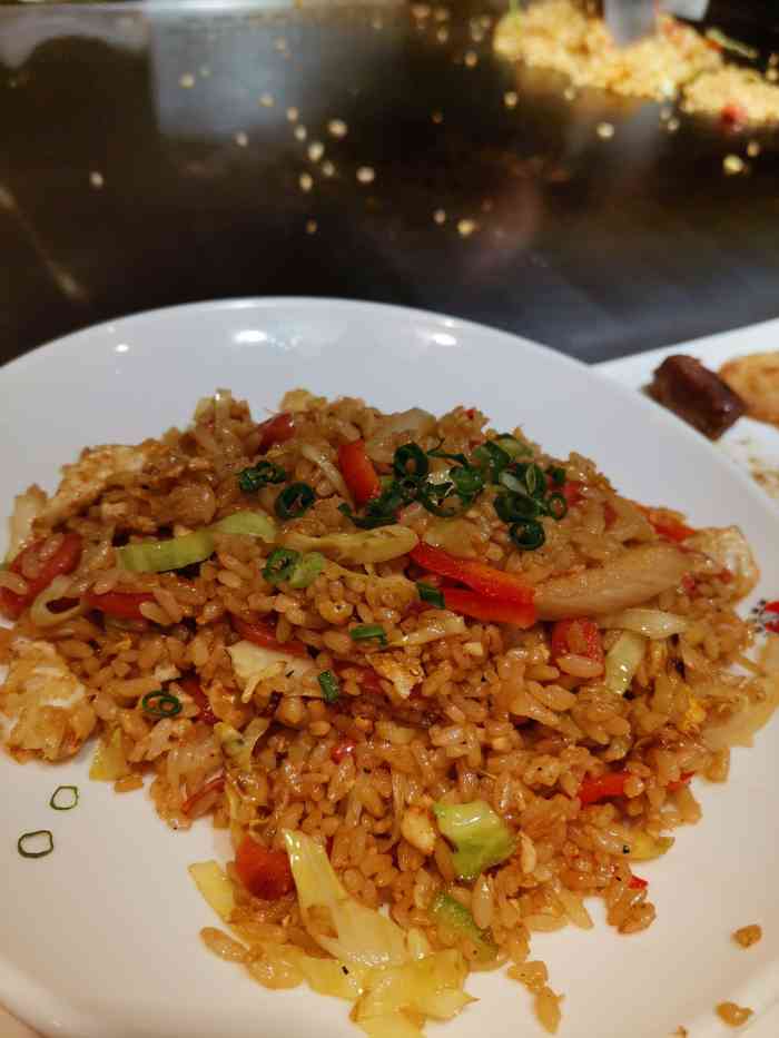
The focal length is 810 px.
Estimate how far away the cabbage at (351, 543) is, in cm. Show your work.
Endpoints: (285, 545), (416, 535)
Physical size ≈ 2.8 cm
Apparent size = sqrt((416 - 285)^2 + (545 - 535)^2) = 131 px
Distance = focal length * physical size / apparent size = 810 * 2.8 / 131 = 17.3 cm
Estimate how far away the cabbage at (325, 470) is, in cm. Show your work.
Endpoints: (301, 442), (351, 498)
Physical size ≈ 1.9 cm
Apparent size = sqrt((351 - 301)^2 + (498 - 442)^2) = 75 px
Distance = focal length * physical size / apparent size = 810 * 1.9 / 75 = 20.5 cm
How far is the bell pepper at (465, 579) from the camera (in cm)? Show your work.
Endpoints: (412, 553), (533, 600)
Physical size ≈ 2.8 cm
Apparent size = sqrt((533 - 412)^2 + (600 - 553)^2) = 130 px
Distance = focal length * physical size / apparent size = 810 * 2.8 / 130 = 17.4 cm
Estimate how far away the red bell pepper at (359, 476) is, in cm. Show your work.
Endpoints: (344, 443), (370, 502)
Physical size ≈ 1.5 cm
Apparent size = sqrt((370 - 344)^2 + (502 - 443)^2) = 64 px
Distance = focal length * physical size / apparent size = 810 * 1.5 / 64 = 19.0 cm
